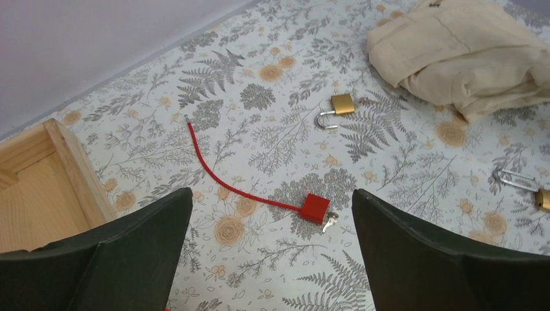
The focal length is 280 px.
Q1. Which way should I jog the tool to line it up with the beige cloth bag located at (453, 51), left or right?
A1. right

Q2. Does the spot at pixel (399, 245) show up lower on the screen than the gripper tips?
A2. yes

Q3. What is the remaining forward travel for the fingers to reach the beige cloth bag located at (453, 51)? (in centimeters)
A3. 31.7 cm

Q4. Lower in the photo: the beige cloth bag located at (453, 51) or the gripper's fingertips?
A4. the gripper's fingertips

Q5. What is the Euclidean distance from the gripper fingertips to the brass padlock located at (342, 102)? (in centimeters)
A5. 34.2 cm

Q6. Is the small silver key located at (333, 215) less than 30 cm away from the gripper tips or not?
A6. yes

